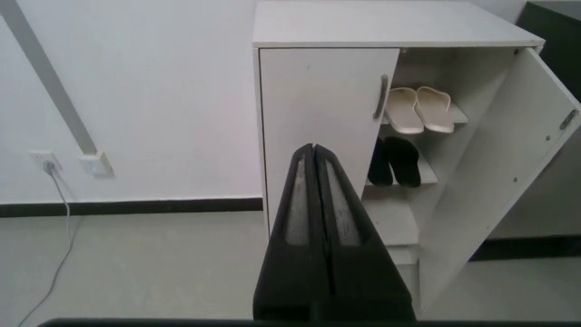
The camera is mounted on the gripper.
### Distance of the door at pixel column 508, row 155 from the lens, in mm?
602 millimeters.

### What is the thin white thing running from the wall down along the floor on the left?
A power cable

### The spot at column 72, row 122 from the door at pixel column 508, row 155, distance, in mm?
1150 millimeters.

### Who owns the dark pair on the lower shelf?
I can't tell from the photo who owns that dark pair.

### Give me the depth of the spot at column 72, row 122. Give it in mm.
891 millimeters.

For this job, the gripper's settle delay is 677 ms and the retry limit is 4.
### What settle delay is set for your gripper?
677 ms

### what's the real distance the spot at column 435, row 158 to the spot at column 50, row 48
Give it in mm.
1092 millimeters.

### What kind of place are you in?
A room with white walls

